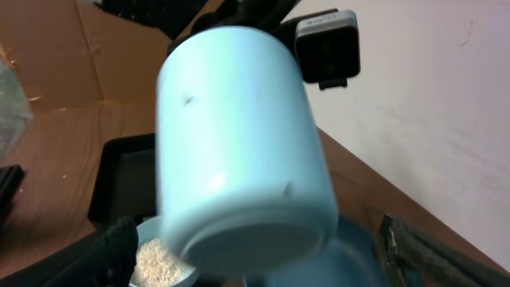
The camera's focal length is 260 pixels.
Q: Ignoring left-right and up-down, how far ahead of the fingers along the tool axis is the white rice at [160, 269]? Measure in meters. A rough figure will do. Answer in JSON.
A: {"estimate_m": 0.18}
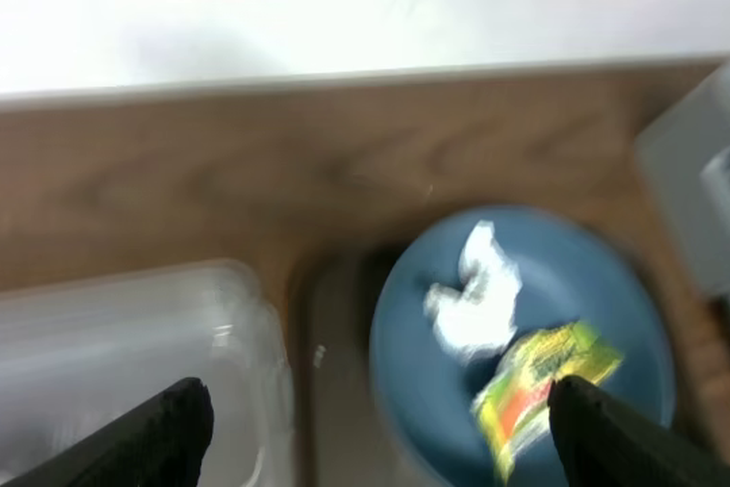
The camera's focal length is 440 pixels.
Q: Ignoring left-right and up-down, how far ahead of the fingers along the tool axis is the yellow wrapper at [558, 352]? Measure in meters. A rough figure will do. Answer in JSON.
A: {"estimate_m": 0.19}
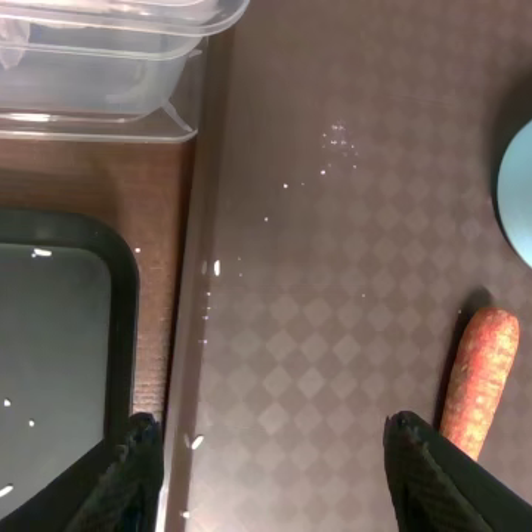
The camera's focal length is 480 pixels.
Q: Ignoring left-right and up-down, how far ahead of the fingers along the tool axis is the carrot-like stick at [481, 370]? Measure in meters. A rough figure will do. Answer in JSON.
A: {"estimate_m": 0.12}
